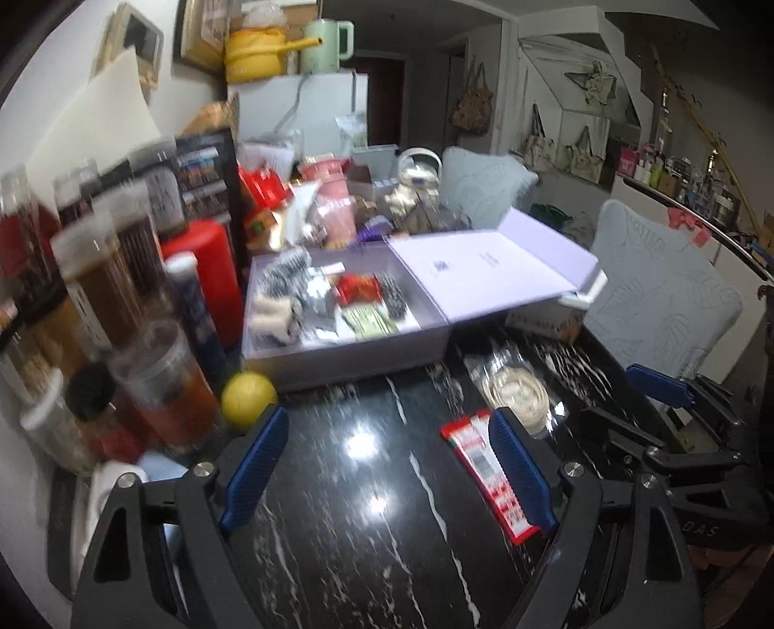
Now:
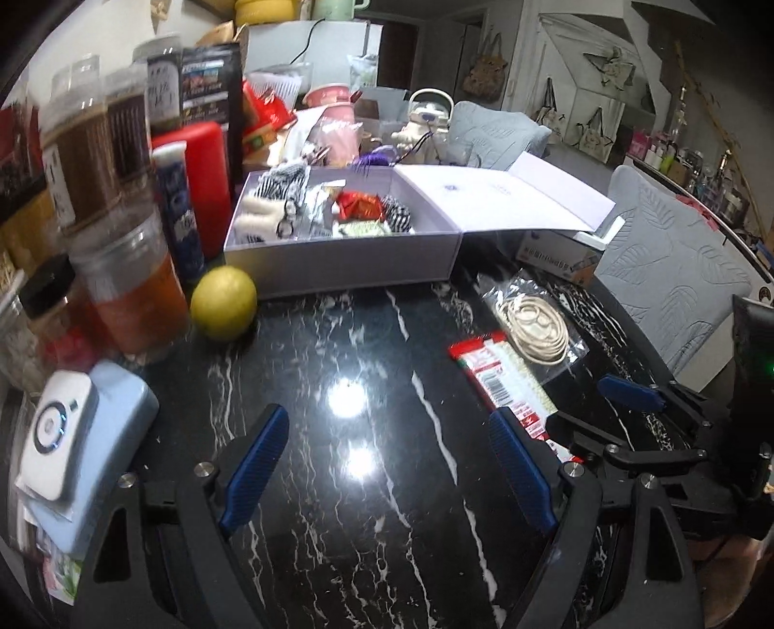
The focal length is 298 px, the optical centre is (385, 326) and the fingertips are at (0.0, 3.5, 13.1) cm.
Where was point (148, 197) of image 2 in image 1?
[169, 310]
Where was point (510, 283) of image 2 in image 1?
[497, 357]
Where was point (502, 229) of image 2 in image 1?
[488, 312]
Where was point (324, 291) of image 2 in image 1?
[333, 381]
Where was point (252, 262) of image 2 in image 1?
[269, 365]
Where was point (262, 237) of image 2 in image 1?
[274, 335]
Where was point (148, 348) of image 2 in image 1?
[188, 442]
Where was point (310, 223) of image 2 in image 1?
[315, 314]
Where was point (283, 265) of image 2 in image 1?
[295, 364]
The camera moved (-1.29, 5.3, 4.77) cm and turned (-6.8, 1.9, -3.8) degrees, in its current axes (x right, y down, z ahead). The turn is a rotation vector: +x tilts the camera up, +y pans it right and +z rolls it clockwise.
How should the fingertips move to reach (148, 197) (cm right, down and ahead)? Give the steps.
In image 1: (169, 310)
Lens distortion: too large to triangulate
Depth by eye ~ 18.1 cm
Right of the camera ~ -20.9 cm
Down from the camera ~ -11.4 cm
From the fingertips = (right, down, depth) - fingertips = (-20.9, -11.4, 18.1) - (0.0, 3.5, 13.1) = (-20.9, -14.9, 5.0) cm
Between the fingers? no
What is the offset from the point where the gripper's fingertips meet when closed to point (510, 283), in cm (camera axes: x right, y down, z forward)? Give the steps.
In image 1: (497, 357)
Lens distortion: too large to triangulate
Depth by eye ~ 29.1 cm
Right of the camera ~ 13.1 cm
Down from the camera ~ -4.5 cm
From the fingertips = (right, down, depth) - fingertips = (13.1, -4.5, 29.1) - (0.0, 3.5, 13.1) = (13.1, -8.0, 16.0) cm
Between the fingers? no
